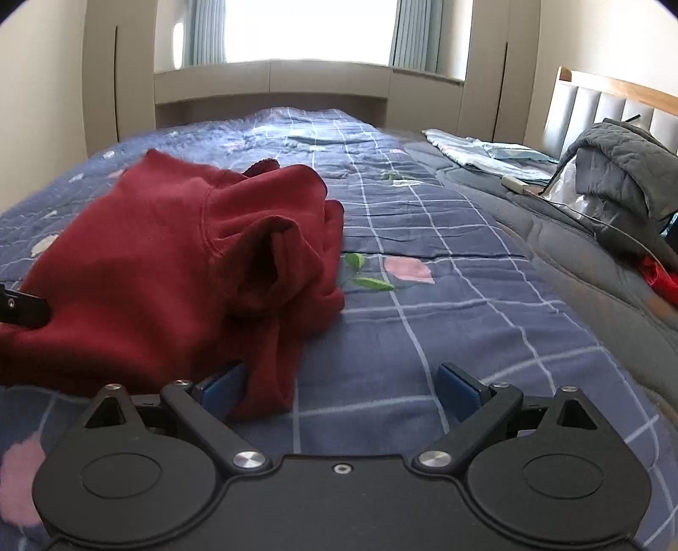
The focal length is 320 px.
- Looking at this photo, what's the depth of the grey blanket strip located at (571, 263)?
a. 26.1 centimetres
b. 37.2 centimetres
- b.
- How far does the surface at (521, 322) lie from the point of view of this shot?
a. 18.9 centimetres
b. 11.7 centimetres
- a.
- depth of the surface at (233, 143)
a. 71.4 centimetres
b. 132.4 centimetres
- a.
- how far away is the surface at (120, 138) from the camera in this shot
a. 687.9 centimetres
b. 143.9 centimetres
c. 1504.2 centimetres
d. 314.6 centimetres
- b.
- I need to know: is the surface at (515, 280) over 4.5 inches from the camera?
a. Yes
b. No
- a.
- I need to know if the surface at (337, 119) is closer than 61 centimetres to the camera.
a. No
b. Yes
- a.
